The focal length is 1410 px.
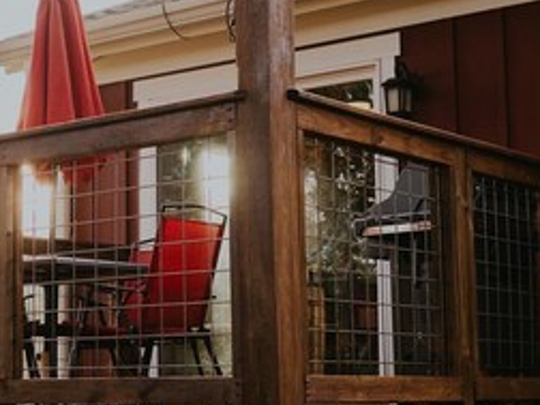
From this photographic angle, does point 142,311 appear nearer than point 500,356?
Yes

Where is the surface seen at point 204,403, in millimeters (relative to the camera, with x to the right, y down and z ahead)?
(-184, 568, 3975)

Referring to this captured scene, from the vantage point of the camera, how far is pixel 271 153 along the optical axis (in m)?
3.83

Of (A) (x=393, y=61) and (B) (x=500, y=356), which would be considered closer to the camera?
(B) (x=500, y=356)

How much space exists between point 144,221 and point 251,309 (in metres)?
4.45

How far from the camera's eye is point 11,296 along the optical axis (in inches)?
176

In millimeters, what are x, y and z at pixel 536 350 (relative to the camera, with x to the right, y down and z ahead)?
(1212, 676, 6621)

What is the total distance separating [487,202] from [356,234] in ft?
2.19

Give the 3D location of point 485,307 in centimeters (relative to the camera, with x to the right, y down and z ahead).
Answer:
(87, 43, 586)

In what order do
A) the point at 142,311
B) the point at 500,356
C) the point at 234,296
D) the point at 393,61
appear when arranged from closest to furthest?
the point at 234,296, the point at 142,311, the point at 500,356, the point at 393,61

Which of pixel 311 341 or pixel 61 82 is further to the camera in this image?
pixel 311 341

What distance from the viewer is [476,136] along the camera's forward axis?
23.8 feet

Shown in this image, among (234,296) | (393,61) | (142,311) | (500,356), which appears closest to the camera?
(234,296)

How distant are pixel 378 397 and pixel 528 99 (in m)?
3.22

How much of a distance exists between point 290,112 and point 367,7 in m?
3.75

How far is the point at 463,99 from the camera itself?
7.34 metres

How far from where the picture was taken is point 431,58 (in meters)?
7.41

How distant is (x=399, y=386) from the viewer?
4.36 meters

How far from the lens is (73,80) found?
5.61 m

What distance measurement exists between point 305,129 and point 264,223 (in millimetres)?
341

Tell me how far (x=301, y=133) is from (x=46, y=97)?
188 centimetres

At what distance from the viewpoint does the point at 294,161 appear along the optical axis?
12.9ft

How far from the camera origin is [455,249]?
4.76 meters
